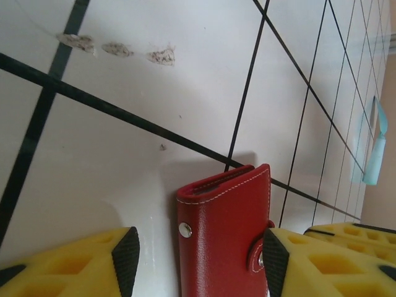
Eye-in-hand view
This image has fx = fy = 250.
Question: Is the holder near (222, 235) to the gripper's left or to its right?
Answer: Right, judging by the image.

